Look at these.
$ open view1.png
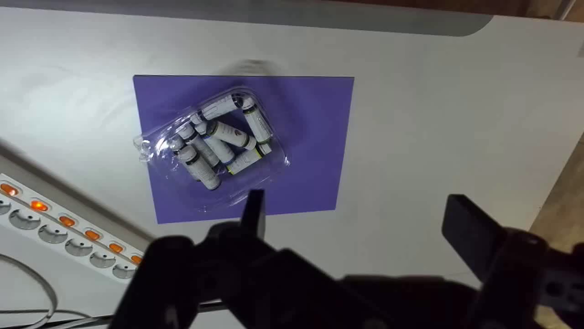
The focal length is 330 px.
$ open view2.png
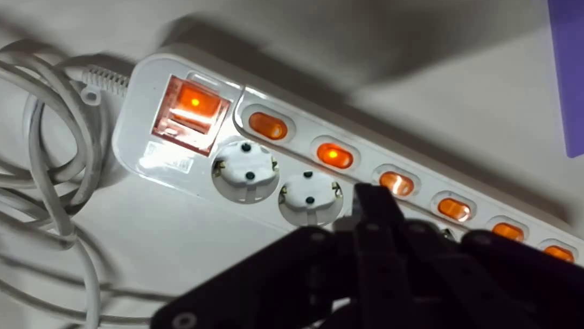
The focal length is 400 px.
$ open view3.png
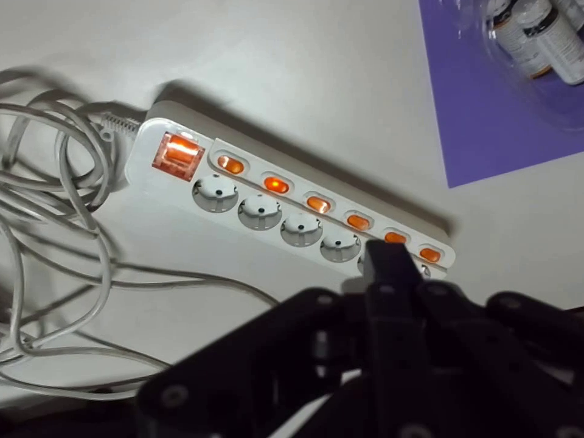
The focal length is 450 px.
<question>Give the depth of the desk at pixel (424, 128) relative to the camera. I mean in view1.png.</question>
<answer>61.0 cm or so.</answer>
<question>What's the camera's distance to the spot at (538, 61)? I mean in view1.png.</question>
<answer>I'd say 59.2 cm.</answer>
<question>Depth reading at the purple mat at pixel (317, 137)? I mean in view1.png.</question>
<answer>Roughly 57.0 cm from the viewpoint.</answer>
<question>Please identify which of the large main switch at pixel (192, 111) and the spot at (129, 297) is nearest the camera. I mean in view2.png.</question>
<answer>The large main switch at pixel (192, 111), by the look of it.</answer>
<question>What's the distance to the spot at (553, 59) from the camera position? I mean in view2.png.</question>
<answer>Somewhere near 24.3 cm.</answer>
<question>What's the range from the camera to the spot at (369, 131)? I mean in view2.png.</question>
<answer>Roughly 25.2 cm.</answer>
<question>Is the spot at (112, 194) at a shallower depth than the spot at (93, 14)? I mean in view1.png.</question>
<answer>No</answer>
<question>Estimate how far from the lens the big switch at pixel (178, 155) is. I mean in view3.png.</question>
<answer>Roughly 36.3 cm from the viewpoint.</answer>
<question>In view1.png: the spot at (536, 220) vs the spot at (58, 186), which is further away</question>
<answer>That would be the spot at (536, 220).</answer>
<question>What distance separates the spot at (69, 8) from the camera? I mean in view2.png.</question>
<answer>Looks like 22.9 cm.</answer>
